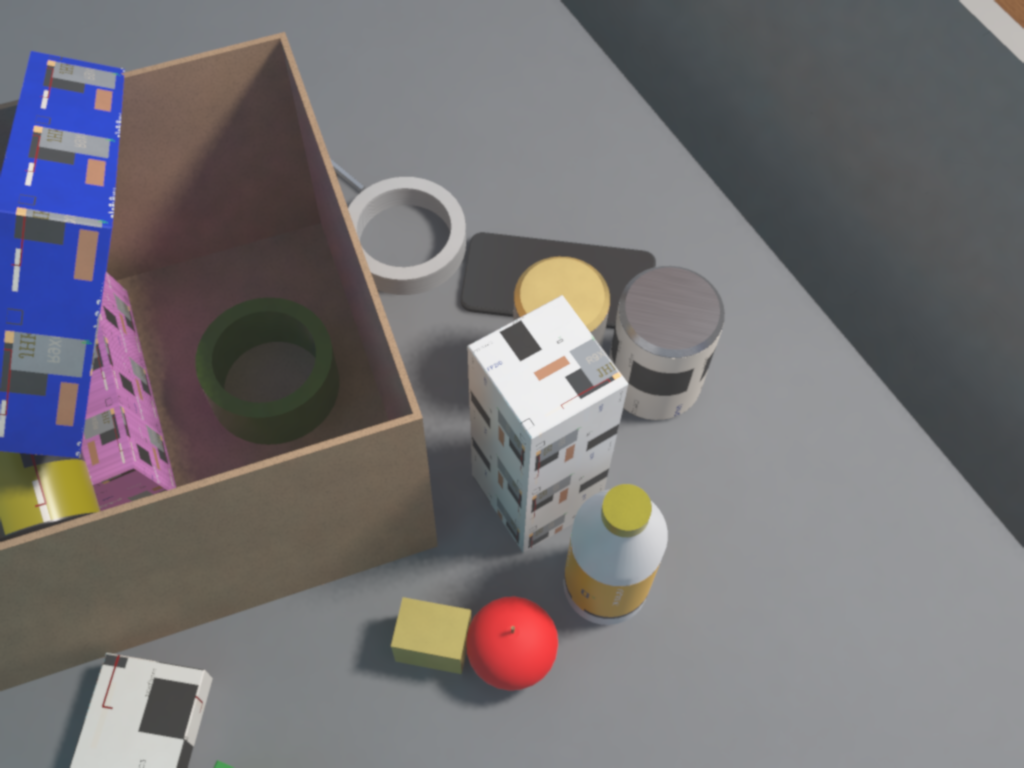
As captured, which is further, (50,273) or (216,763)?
(216,763)

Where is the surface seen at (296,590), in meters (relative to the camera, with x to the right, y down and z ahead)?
(-0.152, 0.146, 0.861)

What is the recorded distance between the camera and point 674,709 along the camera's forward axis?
83.4 cm

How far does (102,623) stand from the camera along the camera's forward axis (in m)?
0.789

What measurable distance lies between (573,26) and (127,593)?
0.643m

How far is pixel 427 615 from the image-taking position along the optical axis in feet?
2.684

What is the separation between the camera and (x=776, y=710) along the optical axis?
834mm

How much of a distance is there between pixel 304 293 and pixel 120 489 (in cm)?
22.3

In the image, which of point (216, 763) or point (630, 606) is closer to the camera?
point (216, 763)

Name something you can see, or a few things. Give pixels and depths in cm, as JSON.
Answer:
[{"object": "box", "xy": [542, 419], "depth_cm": 70.5}]

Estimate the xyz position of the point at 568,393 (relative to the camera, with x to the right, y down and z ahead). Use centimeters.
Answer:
(3.3, 0.6, 71.3)

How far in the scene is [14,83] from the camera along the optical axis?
106.7cm

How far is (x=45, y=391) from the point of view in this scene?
0.685 metres

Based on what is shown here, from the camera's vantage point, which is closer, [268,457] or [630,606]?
[630,606]

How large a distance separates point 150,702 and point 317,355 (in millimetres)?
266

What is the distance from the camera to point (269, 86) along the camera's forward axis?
0.845 meters

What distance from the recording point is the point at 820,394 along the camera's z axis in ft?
3.095

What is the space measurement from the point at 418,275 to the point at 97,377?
0.833 ft
